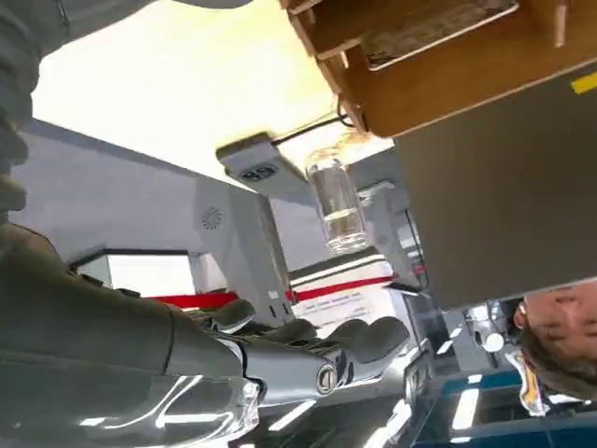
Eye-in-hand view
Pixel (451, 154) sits 342 mm from the camera.
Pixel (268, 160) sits 541 mm from the camera.
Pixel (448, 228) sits 324 mm from the camera.
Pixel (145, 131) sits 424 mm from the camera.
